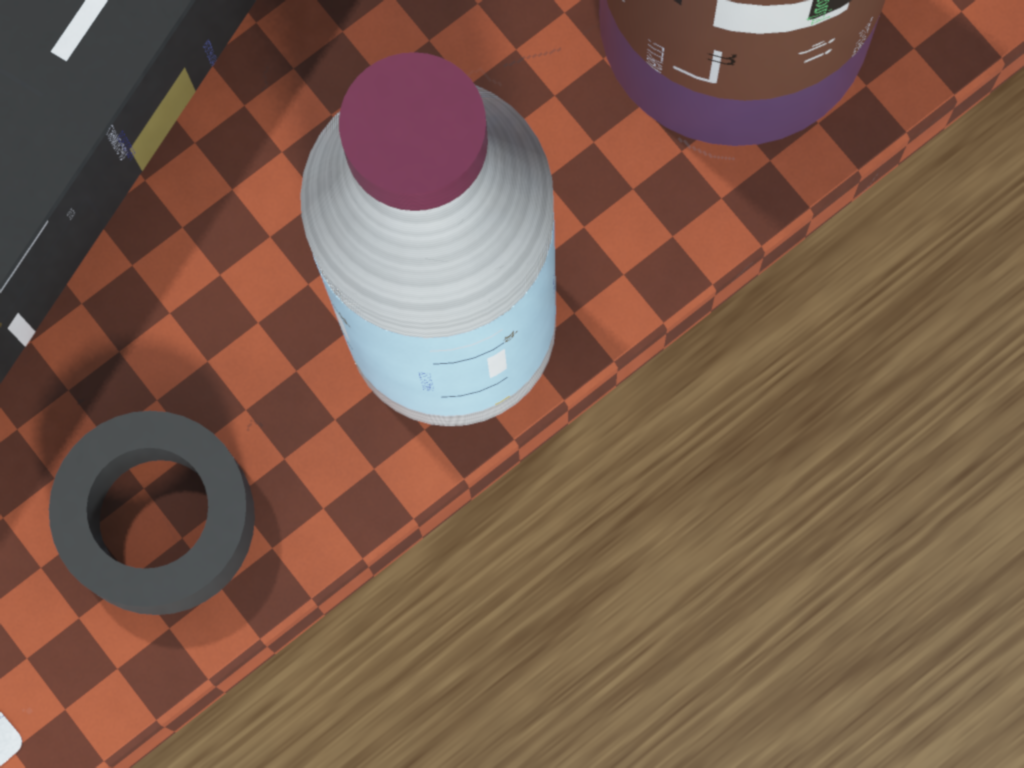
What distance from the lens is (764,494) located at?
141.1 centimetres

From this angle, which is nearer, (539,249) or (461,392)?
(539,249)

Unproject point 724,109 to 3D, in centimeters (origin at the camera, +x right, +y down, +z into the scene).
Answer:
(5.6, -7.3, 66.7)

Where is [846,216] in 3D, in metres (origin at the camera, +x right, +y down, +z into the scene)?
(0.191, -0.096, 1.443)

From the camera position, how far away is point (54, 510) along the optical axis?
0.660 metres

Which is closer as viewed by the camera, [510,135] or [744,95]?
[510,135]

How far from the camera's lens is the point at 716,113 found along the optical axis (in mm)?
671

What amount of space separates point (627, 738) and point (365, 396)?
733mm

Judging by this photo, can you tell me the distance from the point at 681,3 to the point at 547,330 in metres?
0.095

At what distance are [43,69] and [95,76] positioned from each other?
0.045ft

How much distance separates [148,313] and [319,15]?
0.097 m

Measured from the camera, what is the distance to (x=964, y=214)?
144.2cm

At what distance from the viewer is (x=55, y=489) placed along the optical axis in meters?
0.662

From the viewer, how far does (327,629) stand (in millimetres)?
1401

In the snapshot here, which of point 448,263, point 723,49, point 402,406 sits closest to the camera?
point 448,263

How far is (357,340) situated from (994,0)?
0.216 meters

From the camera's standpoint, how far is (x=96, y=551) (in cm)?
65.8

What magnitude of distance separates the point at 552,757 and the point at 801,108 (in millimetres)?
763

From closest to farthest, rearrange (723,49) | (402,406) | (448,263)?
(448,263) < (723,49) < (402,406)

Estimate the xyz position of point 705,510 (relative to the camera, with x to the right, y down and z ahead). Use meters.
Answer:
(0.108, 0.071, 1.410)

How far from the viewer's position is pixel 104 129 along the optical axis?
2.142ft

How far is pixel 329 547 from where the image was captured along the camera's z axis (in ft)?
2.218
